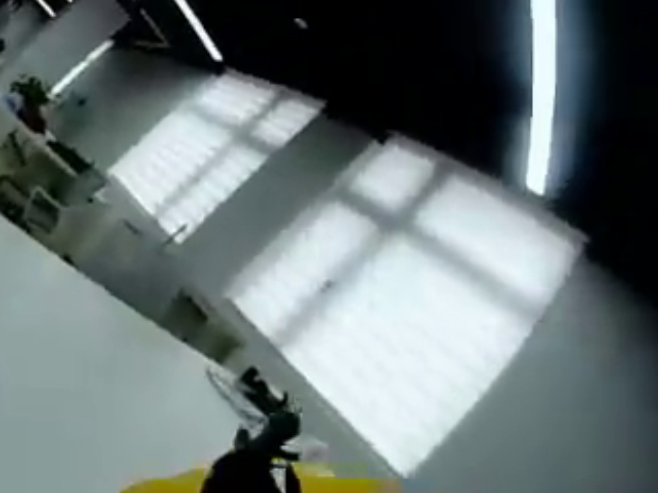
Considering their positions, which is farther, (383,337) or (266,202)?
(266,202)

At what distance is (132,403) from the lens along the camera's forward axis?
0.683 m

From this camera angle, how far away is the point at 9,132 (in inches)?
96.31

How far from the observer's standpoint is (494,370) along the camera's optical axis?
2.248 metres

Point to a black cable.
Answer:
(264, 450)

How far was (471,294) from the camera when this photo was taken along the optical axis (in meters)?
2.536

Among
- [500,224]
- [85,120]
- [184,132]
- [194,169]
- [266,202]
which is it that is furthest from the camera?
[85,120]

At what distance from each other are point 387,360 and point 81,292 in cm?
187.9

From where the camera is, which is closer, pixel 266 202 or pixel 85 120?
pixel 266 202

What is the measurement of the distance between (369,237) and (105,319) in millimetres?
2177

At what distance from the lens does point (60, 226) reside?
8.771ft

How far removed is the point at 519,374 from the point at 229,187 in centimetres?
264.1

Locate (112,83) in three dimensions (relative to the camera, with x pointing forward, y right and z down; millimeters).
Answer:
(5512, -3078, -2488)

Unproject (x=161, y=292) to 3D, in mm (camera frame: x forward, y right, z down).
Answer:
(1721, -700, 191)

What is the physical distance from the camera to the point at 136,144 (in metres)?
4.413

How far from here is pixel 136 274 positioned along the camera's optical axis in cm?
164.0

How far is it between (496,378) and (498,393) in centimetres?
8.4

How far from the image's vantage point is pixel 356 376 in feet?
8.000
